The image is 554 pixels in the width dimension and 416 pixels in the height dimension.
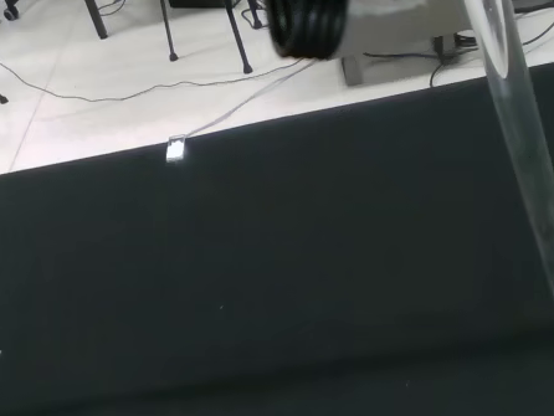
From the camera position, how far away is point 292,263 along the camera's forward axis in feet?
2.02

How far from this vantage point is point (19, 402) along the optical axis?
1.827 ft

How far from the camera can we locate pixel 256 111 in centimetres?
237.4

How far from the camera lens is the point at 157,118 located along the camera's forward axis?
8.121 feet

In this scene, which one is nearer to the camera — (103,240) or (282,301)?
(282,301)

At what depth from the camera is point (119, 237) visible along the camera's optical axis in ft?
2.27

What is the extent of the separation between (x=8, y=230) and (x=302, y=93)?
173.7cm

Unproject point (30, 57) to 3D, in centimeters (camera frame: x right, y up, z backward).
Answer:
(-100.6, 61.5, -311.4)

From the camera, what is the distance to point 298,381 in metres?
0.52

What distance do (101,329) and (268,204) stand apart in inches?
7.29

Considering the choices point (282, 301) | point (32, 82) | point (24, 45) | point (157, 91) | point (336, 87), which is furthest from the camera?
point (24, 45)

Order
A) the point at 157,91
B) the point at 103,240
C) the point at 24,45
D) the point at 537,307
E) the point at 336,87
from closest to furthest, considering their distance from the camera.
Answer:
the point at 537,307
the point at 103,240
the point at 336,87
the point at 157,91
the point at 24,45

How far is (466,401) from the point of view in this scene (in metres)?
0.48

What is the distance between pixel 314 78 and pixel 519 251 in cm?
195.2

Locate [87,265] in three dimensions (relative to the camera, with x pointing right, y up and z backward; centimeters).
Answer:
(-16.7, -5.0, -67.0)

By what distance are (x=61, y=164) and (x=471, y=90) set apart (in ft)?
1.44

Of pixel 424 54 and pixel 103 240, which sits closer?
pixel 103 240

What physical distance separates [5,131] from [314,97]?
109.4cm

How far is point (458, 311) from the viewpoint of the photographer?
1.763 ft

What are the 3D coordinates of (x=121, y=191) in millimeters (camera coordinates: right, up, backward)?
(-155, 16, -754)

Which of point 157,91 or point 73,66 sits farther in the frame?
point 73,66

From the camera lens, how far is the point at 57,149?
2.45 meters

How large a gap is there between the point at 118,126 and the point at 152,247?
74.17 inches
